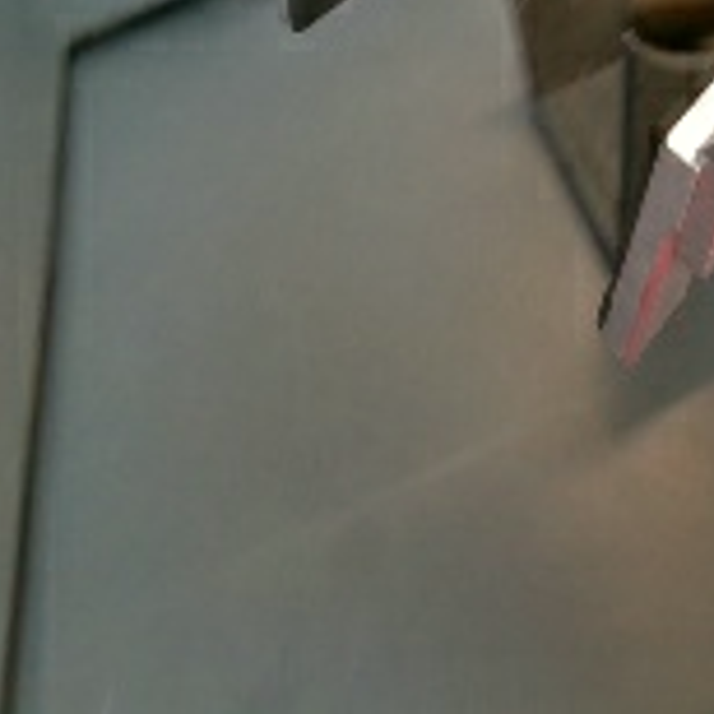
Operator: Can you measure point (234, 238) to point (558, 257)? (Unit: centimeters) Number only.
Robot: 12.9
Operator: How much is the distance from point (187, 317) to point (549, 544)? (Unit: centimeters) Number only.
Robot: 15.0
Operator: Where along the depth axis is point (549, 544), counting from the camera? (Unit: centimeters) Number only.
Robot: 20.7
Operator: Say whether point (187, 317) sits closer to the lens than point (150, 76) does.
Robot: yes
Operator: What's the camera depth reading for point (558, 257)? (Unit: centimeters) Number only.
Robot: 25.2
